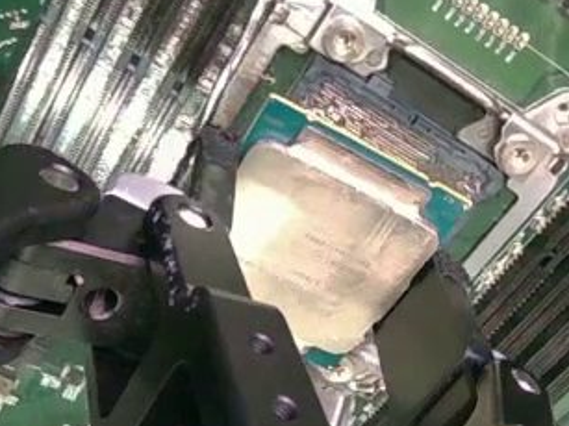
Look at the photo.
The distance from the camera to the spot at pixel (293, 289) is 15 cm.
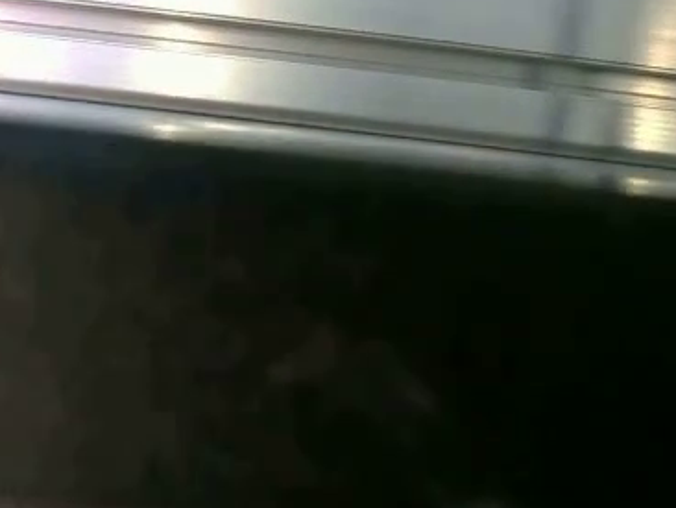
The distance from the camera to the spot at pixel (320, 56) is 19 cm.
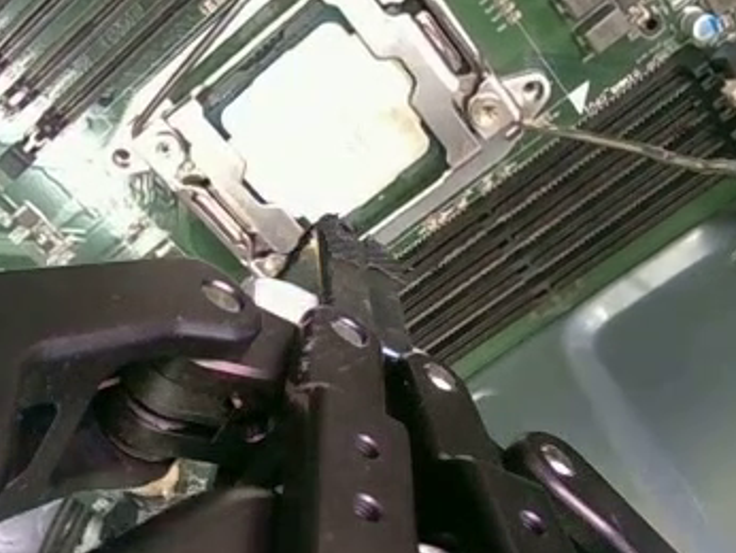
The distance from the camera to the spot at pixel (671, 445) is 20 cm.
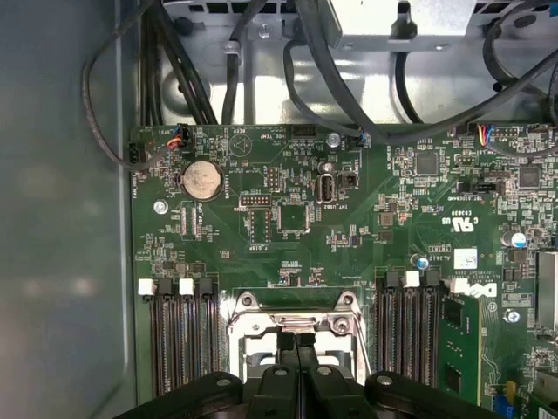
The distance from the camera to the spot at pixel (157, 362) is 19 cm.
